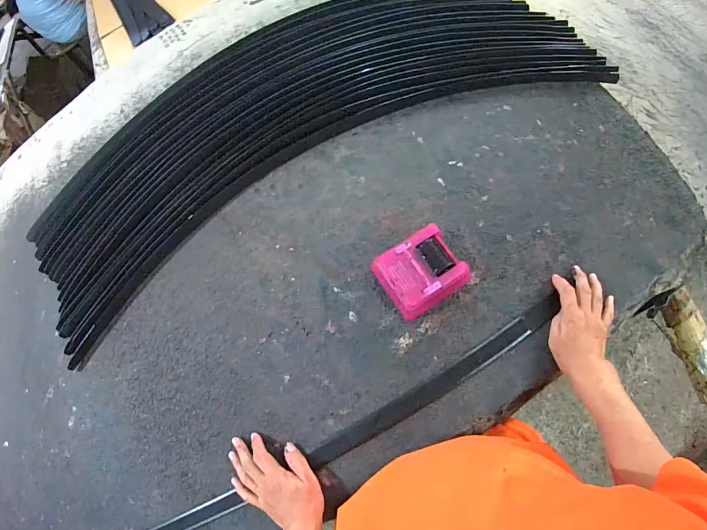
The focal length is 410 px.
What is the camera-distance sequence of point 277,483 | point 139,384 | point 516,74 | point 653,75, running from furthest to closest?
point 653,75
point 516,74
point 139,384
point 277,483

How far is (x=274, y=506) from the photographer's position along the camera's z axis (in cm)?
45.7

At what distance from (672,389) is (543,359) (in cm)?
131.4

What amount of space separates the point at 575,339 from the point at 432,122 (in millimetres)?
430

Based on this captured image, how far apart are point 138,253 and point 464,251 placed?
559 mm

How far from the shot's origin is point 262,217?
672 mm

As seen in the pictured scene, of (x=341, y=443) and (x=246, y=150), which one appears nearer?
(x=341, y=443)

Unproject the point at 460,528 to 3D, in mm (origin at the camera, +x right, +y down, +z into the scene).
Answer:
(90, 211, 270)

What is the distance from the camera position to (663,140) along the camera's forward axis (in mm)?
695

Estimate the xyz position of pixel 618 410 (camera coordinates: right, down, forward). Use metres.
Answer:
(0.328, 0.170, 0.398)

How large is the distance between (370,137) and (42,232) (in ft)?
2.430

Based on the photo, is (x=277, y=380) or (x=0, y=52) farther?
(x=0, y=52)

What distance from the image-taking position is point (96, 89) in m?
0.911

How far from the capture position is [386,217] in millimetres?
636

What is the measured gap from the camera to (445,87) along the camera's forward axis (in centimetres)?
69.3

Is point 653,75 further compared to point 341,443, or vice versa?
point 653,75

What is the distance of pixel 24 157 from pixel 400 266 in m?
1.111

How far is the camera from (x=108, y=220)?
69.0cm

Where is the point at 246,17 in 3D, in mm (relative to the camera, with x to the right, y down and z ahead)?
(-263, -638, 872)

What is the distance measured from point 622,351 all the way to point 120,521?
162.8cm

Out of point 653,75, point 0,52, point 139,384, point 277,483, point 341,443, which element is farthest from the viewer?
point 0,52

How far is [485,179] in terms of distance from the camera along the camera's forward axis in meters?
0.631

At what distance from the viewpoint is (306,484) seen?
46.9cm
